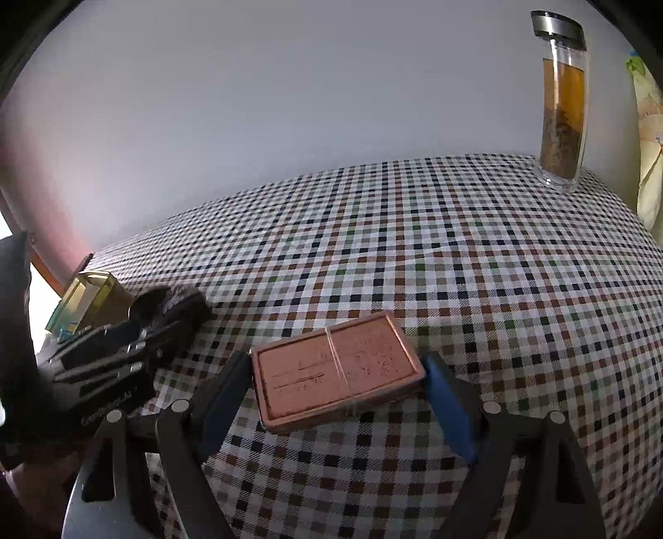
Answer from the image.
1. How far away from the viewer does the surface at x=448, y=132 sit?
I'd say 0.25 m.
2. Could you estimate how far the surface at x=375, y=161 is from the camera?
Somewhere near 0.30 m.
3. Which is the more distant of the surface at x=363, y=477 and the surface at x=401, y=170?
I think the surface at x=401, y=170.
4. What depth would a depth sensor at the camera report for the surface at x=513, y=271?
0.14 m.
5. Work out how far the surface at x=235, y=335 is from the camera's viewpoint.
The depth is 0.16 m.
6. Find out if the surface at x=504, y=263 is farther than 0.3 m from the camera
No.
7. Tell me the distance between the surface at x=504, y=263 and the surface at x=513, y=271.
Around 0.01 m, point to point.
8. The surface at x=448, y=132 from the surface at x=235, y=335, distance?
It comes to 0.32 m.
